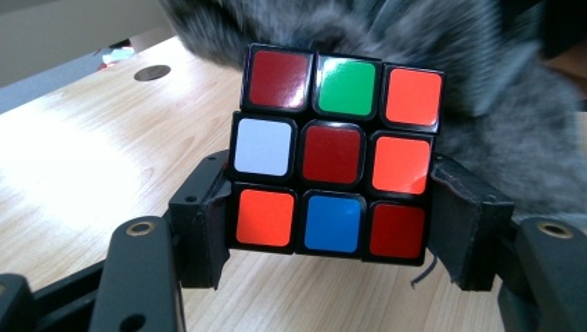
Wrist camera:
For this image, determine the depth of point (424, 140). Measure in cm.

8.7

For this image, determine the depth of point (310, 237). Measure in cm.

8.7

For this image, determine the depth of point (543, 168). Measure in cm.

10.1

For this image, determine the depth of point (255, 174). Measure in cm.

8.9

For this image, determine the depth of point (226, 35). Measure in cm.

12.2

For this image, determine the depth of point (291, 56). Measure in cm.

8.6

What's the z-distance of point (115, 223) from the camera? Measure in cm.

21.9

Please estimate how far point (226, 35) lies from point (424, 140). Measure in cm.

8.7

